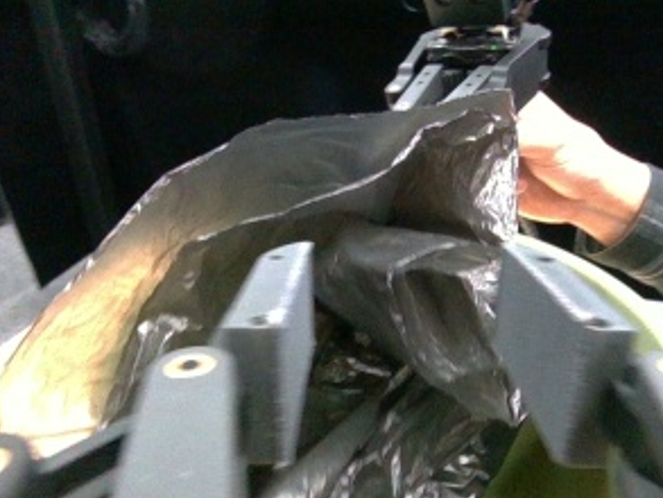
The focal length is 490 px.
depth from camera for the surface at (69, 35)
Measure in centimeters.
Approximately 144.0 centimeters.
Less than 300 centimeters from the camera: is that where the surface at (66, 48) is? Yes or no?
Yes.
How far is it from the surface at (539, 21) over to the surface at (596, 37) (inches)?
Approximately 5.2 inches.
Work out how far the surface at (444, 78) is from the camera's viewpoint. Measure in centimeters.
Approximately 25.1 centimeters.
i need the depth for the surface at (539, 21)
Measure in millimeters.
Approximately 1107 millimeters.
